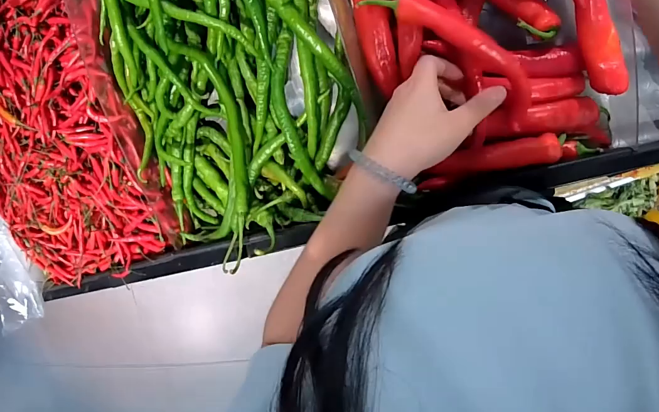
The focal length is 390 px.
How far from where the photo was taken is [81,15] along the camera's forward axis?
38.4 cm

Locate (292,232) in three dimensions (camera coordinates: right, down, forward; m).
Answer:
(-0.043, 0.030, 0.452)

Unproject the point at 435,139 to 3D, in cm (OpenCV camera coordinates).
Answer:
(8.1, -5.2, 28.8)

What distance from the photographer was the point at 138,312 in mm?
1728

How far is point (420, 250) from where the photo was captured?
0.761 feet

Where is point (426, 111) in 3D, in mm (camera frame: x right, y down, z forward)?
(75, -75, 292)

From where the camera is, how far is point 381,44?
370mm

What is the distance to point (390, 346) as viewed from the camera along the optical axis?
0.613 ft

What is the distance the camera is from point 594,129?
373mm

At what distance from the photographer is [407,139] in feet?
0.95

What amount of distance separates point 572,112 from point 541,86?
0.05m

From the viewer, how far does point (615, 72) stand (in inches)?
11.17

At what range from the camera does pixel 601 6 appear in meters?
0.27
